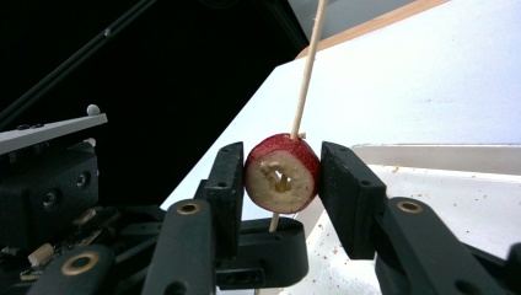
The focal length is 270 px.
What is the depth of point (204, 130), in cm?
124.7
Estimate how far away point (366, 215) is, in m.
0.072
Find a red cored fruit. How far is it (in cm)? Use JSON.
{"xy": [283, 157], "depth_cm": 8.5}
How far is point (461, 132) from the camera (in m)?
0.187
